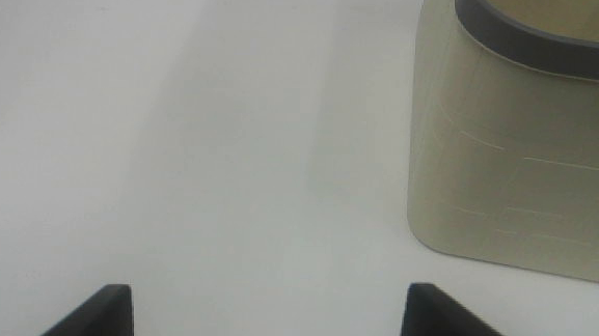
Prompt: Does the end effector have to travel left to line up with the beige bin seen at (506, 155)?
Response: No.

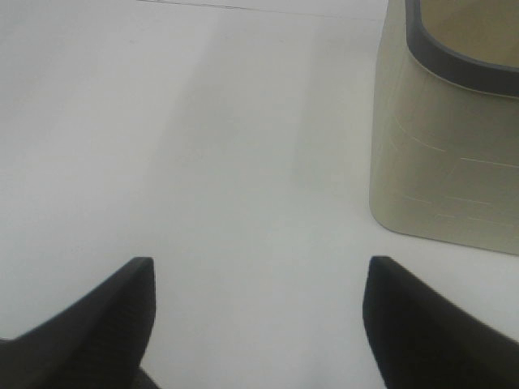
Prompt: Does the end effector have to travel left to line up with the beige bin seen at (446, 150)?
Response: No.

